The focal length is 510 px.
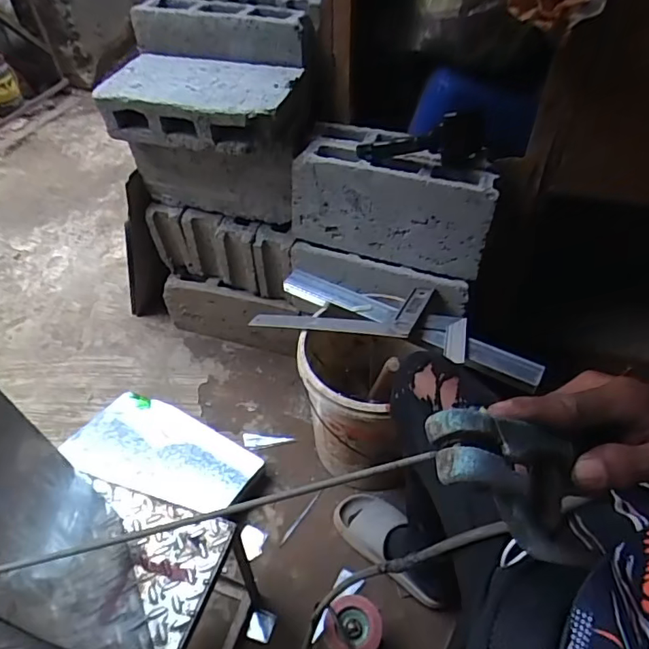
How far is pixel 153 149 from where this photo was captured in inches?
44.06

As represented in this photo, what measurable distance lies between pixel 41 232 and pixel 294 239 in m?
1.22

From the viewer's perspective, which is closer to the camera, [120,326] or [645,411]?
[645,411]

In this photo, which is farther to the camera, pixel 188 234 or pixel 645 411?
pixel 188 234

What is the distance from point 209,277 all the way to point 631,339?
1.12m

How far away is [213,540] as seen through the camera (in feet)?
2.47

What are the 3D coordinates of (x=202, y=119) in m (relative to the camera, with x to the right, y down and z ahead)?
(-0.235, -0.395, 0.976)

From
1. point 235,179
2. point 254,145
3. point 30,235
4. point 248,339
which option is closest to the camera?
point 254,145

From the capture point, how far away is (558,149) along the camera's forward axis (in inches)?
40.70

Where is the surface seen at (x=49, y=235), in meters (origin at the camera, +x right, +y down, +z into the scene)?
(-1.002, -0.326, 1.843)

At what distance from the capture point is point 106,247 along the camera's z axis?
5.930 feet

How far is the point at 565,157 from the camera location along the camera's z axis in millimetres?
1054

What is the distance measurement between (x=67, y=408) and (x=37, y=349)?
27.1cm

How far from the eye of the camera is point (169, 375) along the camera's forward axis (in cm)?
137.0

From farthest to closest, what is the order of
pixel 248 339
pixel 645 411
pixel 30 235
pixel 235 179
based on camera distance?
pixel 30 235, pixel 248 339, pixel 235 179, pixel 645 411

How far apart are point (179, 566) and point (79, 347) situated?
929 mm

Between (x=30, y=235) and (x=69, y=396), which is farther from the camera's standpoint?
(x=30, y=235)

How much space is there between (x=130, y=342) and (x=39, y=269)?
52.0 centimetres

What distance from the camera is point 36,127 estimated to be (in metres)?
2.43

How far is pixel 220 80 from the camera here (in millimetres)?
1023

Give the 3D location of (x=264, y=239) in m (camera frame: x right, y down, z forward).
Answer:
(-0.140, -0.201, 1.190)

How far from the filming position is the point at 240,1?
44.57 inches

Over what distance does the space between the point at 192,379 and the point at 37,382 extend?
0.42m
